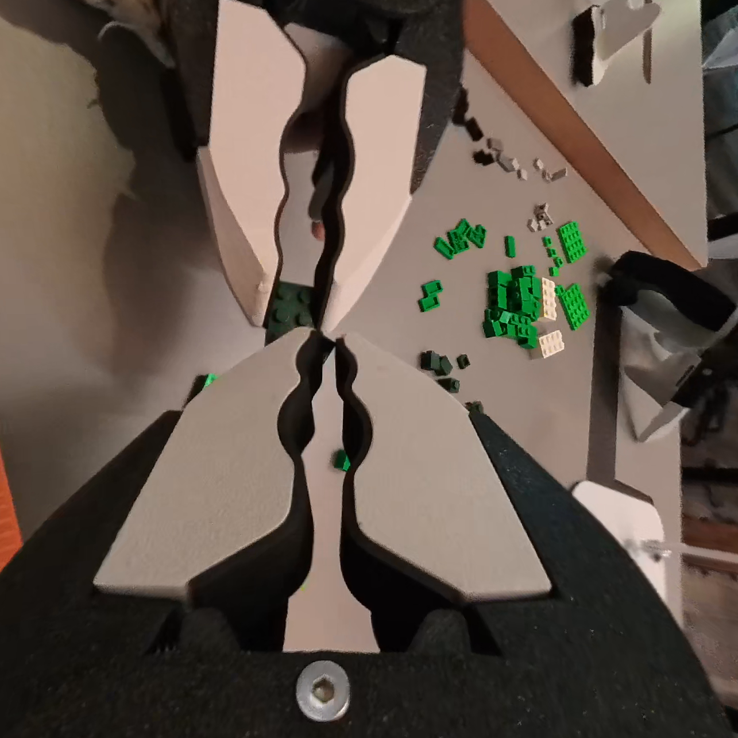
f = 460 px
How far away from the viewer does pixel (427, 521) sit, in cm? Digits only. 7.4
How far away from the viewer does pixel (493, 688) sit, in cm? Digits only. 5.1
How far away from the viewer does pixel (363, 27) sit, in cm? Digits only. 14.7
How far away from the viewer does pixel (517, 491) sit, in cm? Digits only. 8.0
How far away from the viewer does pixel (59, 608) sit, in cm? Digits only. 5.7
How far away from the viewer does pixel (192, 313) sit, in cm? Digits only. 19.8
